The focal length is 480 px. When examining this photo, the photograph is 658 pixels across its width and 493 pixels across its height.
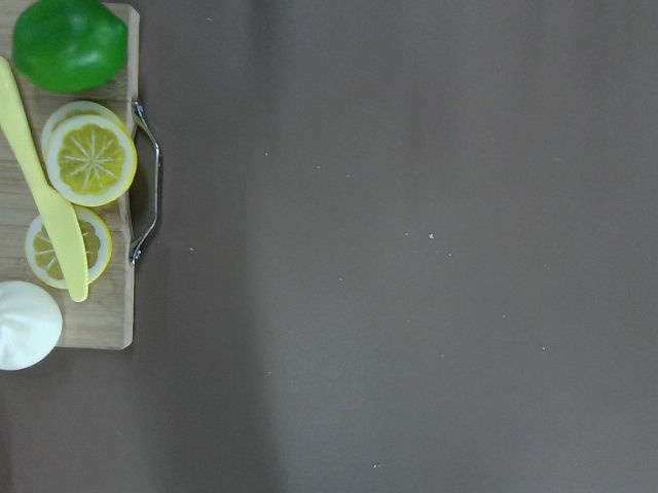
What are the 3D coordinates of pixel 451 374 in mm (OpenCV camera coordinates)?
(93, 99, 363)

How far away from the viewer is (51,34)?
274mm

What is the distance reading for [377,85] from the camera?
0.343 m

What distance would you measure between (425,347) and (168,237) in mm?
209

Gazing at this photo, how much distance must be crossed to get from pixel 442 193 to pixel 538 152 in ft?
0.251

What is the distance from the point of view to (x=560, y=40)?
1.127 ft

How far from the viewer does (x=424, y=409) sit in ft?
1.198

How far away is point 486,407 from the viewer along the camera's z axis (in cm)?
36.6

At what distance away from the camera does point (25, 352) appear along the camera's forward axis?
308mm

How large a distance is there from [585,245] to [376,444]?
0.718ft

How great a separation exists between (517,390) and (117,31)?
0.374 meters

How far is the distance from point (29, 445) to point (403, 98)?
0.382m

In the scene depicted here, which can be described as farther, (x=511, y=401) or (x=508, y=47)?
(x=511, y=401)

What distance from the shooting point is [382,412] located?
36.4 cm

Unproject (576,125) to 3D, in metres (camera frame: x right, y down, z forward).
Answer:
(0.181, -0.088, 0.349)

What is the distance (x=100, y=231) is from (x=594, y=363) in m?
0.377

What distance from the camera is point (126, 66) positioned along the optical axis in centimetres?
32.1

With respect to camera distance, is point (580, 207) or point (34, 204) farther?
point (580, 207)

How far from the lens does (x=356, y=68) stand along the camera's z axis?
341mm

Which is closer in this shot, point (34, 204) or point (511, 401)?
point (34, 204)

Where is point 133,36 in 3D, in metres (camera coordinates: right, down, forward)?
(-0.135, -0.143, 0.325)
